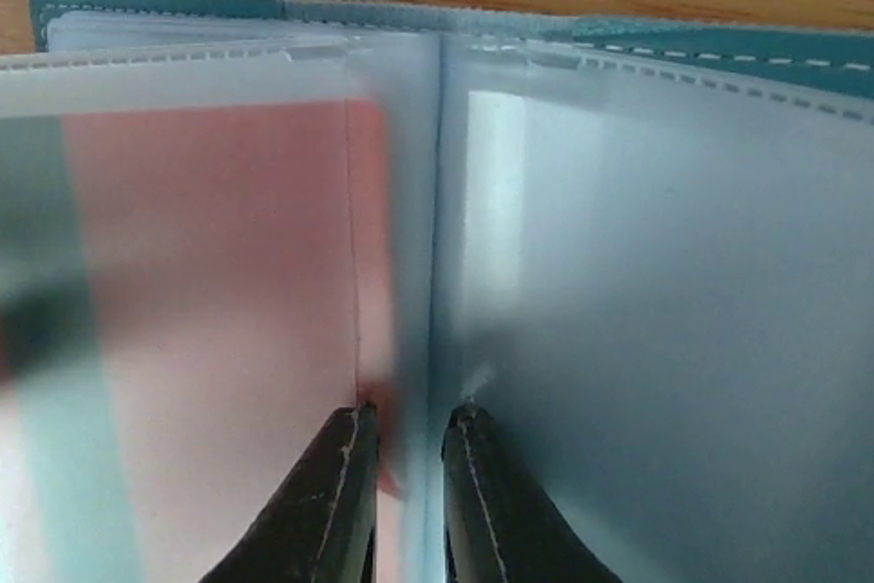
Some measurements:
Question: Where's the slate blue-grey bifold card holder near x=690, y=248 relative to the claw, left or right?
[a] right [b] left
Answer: a

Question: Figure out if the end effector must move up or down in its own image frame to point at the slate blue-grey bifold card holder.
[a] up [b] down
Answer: a

